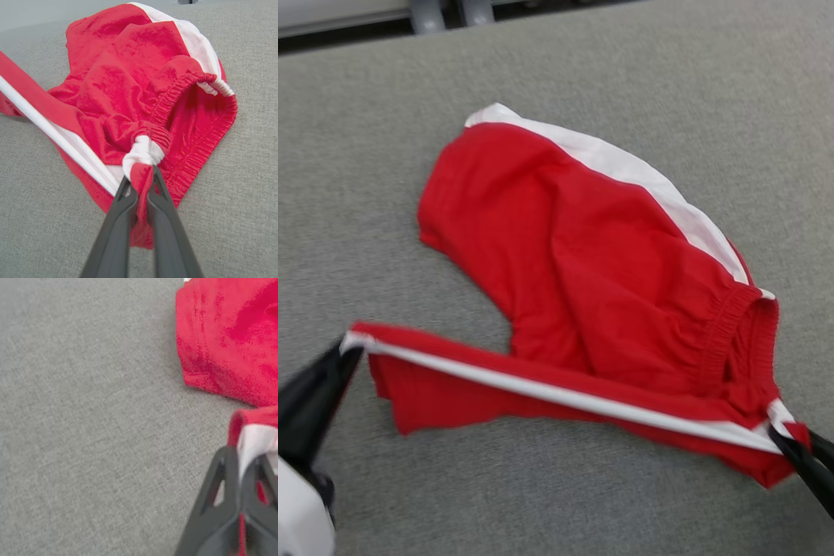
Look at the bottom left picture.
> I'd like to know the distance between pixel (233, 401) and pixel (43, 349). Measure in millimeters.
Roughly 133 mm in a straight line.
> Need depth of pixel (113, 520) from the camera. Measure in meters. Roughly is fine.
Estimated at 0.20 m.
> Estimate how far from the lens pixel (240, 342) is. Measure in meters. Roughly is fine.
Close to 0.25 m.
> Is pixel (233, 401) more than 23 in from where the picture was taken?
No.
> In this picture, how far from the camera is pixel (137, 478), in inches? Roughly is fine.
Approximately 8 in.
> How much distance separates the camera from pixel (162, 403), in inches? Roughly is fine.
It's roughly 9 in from the lens.
